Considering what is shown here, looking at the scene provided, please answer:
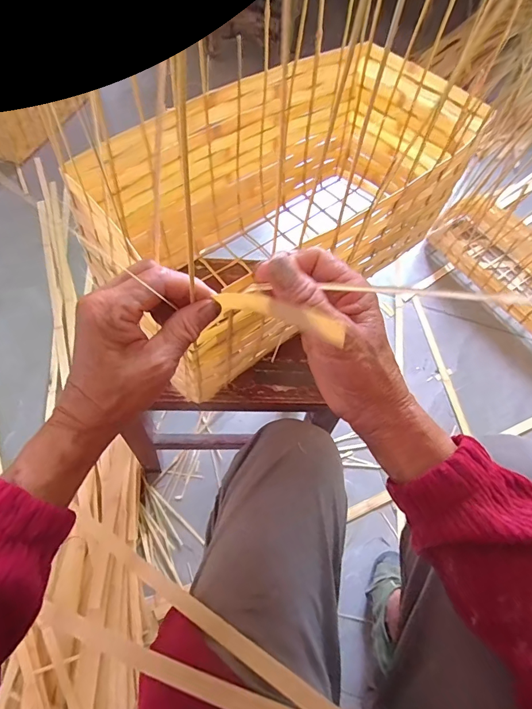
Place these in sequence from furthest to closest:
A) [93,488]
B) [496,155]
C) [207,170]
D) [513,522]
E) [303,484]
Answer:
[496,155]
[93,488]
[207,170]
[303,484]
[513,522]

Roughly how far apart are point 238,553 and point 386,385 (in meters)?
0.203

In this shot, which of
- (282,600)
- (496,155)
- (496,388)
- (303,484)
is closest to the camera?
(282,600)

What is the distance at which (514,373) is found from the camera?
0.908 m

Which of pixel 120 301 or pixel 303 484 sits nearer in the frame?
pixel 120 301

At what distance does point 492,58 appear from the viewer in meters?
1.481

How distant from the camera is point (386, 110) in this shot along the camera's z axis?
522 millimetres

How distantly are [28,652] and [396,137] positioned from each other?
92.9 centimetres

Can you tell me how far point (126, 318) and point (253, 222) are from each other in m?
0.382

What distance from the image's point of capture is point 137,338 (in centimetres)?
26.5

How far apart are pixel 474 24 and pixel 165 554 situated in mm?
2010

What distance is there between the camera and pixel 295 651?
322 mm

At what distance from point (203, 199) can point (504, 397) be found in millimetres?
777

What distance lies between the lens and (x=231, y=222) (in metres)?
0.562

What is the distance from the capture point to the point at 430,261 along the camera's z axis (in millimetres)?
1085

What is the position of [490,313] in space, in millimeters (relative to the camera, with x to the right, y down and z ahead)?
(564, -102, 1008)

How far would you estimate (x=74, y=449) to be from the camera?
0.834 ft

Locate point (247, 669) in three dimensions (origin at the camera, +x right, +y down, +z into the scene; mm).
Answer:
(-14, 232, 296)

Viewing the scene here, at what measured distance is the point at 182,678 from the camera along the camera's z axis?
299mm

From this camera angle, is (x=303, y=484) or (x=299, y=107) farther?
(x=299, y=107)

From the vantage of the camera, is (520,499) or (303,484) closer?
(520,499)

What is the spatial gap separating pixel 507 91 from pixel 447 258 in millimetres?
927

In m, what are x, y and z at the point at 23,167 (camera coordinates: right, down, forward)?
(-0.697, -0.537, 1.154)
